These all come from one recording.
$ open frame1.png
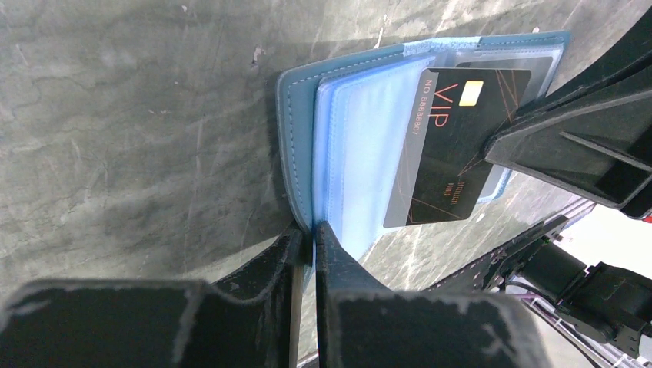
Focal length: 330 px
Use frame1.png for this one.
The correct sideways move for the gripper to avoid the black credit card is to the left.
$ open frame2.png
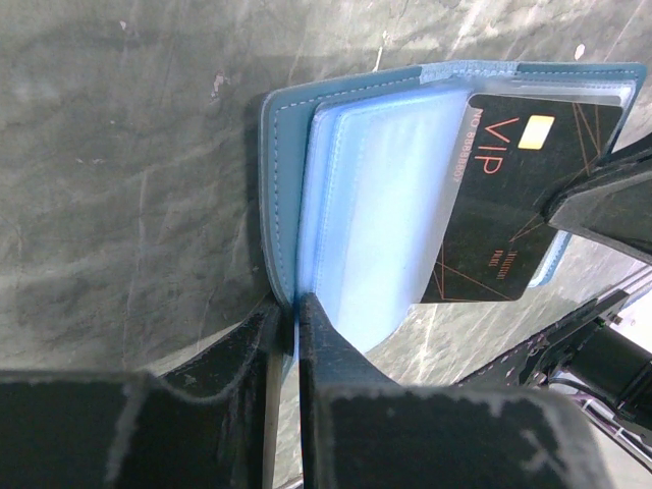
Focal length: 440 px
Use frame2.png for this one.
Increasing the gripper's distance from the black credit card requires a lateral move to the left.
